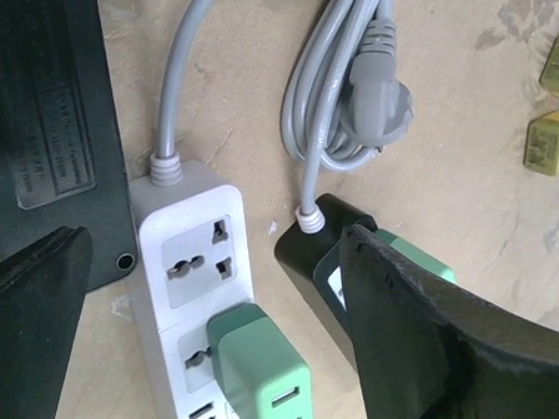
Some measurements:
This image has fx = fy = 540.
Q1. Sorting detections by x descending, would the plug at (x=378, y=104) come before or after an object sitting exactly at the image centre?
A1. before

Q2. Which side of the image has the plug in it, right or left?
A2. right

